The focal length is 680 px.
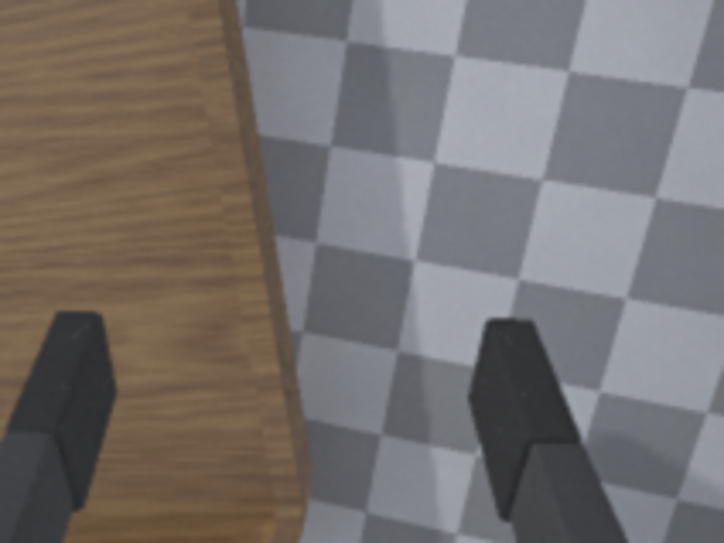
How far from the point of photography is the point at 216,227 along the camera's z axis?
0.17 meters

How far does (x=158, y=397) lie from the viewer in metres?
0.18

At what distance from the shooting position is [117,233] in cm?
16.8

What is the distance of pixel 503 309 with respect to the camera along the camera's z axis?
172 mm

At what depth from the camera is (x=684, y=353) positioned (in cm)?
17.3

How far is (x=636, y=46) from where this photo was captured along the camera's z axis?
0.491ft

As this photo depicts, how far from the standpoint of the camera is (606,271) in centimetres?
16.7
